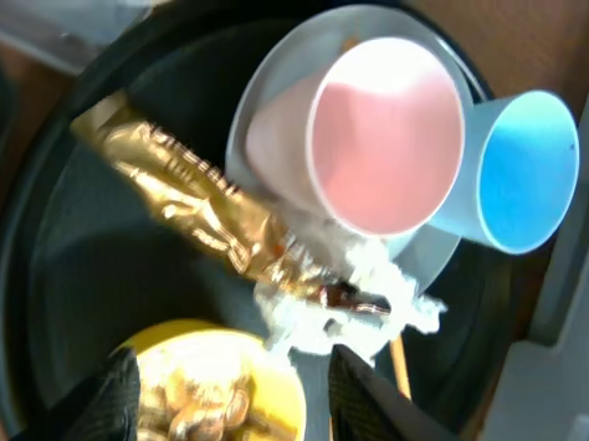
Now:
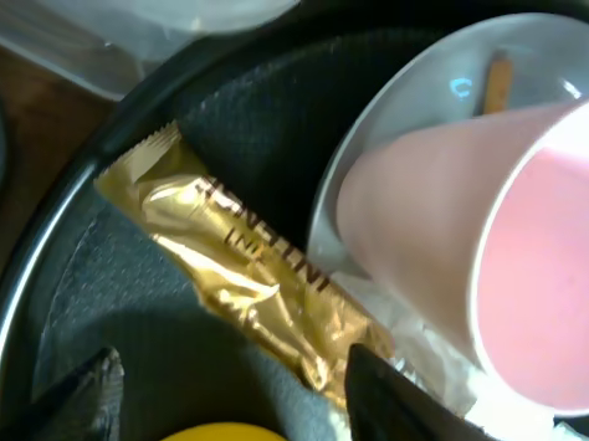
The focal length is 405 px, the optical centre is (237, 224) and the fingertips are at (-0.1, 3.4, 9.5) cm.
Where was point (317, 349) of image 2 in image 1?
[239, 242]
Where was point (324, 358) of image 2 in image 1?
[244, 248]
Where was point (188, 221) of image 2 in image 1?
[138, 155]
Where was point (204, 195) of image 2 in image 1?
[148, 135]
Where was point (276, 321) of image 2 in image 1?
[208, 225]
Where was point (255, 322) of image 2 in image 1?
[193, 230]
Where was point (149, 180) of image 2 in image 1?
[109, 127]
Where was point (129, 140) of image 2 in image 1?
[90, 101]
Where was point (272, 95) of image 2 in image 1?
[190, 68]
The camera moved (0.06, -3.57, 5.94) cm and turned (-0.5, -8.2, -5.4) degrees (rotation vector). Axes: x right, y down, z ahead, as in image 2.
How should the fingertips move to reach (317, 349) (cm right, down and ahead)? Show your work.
In image 1: (239, 242)
Lens distortion: small
Corrected for the turn = (239, 242) rotated by (0.5, 8.2, 5.4) degrees = (296, 241)
Disparity in y = 241 - 349 = -108 px
Pixels from centre = 241 - 224 = 17 px
Depth = (focal length · move down - pixels from centre · move ahead) / disparity = (405 · (-3.57) - 17 · 5.94) / (-108) = (-1445.85 - 100.98) / (-108) = -1546.83 / (-108) = 14.3 cm
Right of the camera = (x - centre x) · depth / focal length = (317 - 237) · 14.3 / 405 = 2.8 cm
Down from the camera = (y - centre y) · depth / focal length = (349 - 224) · 14.3 / 405 = 4.4 cm
From the fingertips = (right, down, depth) - fingertips = (2.8, 4.4, 14.3) - (-0.1, 3.4, 9.5) = (2.9, 1.0, 4.8) cm
Would closing now pinch that exact spot? no
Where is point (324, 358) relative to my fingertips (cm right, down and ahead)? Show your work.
In image 1: (244, 248)
Lens distortion: small
Corrected for the turn = (244, 248) rotated by (0.5, 8.2, 5.4) degrees = (300, 248)
Disparity in y = 248 - 358 = -110 px
Pixels from centre = 248 - 224 = 24 px
Depth = (focal length · move down - pixels from centre · move ahead) / disparity = (405 · (-3.57) - 24 · 5.94) / (-110) = (-1445.85 - 142.56) / (-110) = -1588.41 / (-110) = 14.4 cm
Right of the camera = (x - centre x) · depth / focal length = (324 - 237) · 14.4 / 405 = 3.1 cm
Down from the camera = (y - centre y) · depth / focal length = (358 - 224) · 14.4 / 405 = 4.8 cm
From the fingertips = (right, down, depth) - fingertips = (3.1, 4.8, 14.4) - (-0.1, 3.4, 9.5) = (3.2, 1.4, 4.9) cm
Would closing now pinch that exact spot? no
